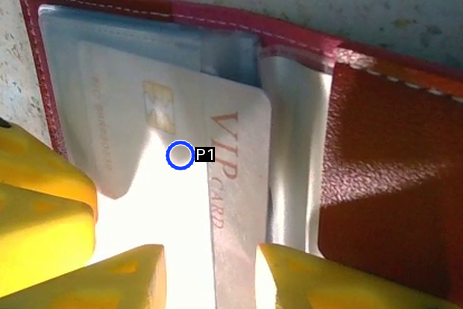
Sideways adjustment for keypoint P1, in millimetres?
Left: 7 mm.
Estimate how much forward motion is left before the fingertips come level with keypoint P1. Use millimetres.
15 mm.
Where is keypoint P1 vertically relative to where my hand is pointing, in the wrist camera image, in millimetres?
Up: 18 mm.
